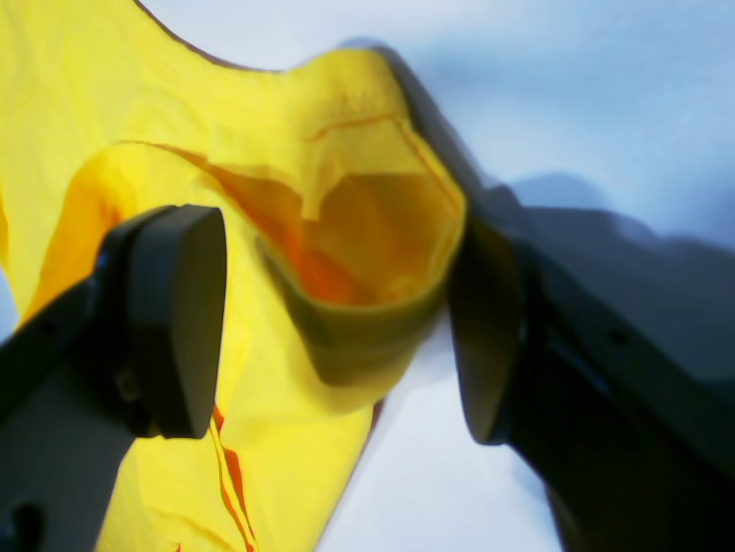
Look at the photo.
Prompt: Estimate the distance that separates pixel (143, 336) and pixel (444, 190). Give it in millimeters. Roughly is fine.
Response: 74

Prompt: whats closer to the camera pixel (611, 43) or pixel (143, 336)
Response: pixel (143, 336)

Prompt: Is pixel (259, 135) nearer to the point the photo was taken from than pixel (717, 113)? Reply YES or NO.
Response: NO.

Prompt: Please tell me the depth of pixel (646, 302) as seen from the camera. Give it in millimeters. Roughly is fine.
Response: 106

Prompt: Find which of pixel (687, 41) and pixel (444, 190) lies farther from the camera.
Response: pixel (444, 190)

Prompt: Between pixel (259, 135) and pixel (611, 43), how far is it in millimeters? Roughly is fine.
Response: 101

